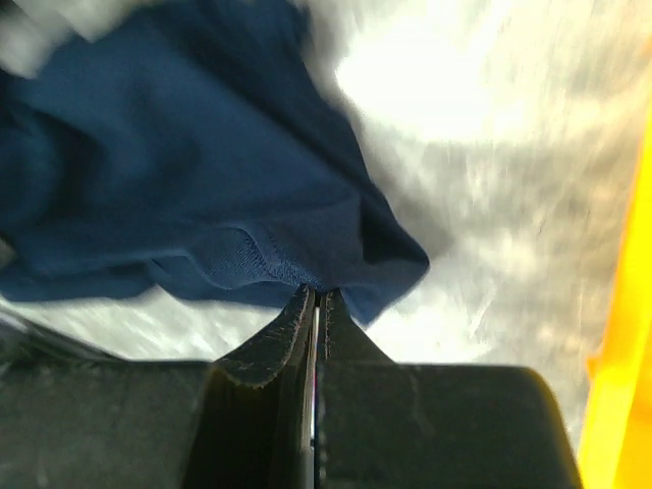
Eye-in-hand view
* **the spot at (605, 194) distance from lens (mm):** 193
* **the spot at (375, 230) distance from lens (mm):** 204
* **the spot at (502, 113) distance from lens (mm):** 204
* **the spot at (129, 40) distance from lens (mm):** 230
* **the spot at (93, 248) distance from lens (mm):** 207
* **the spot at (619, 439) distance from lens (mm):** 158
